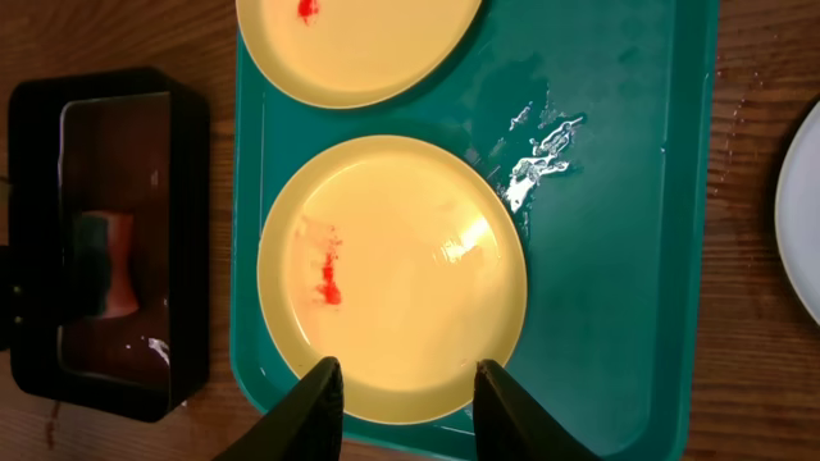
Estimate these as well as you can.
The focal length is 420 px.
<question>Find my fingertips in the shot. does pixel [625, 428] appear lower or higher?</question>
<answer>lower</answer>
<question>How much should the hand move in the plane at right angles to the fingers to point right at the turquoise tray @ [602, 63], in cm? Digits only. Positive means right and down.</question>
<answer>(11.4, -5.9)</answer>
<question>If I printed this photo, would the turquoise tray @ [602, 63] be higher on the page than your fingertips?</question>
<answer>yes</answer>
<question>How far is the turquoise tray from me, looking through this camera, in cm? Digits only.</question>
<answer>24.1</answer>
